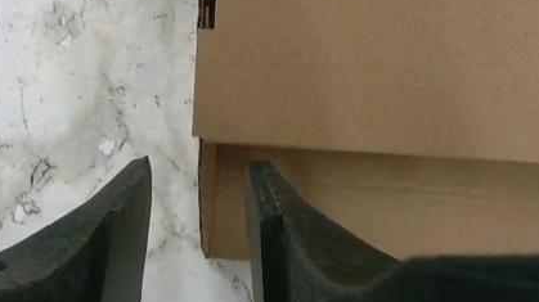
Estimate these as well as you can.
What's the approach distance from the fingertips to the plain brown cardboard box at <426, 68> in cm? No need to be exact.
1 cm.
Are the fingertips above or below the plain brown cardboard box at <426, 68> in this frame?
Below.
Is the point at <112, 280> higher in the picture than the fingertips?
No.
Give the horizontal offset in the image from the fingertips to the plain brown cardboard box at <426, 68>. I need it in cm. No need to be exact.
Right 6 cm.
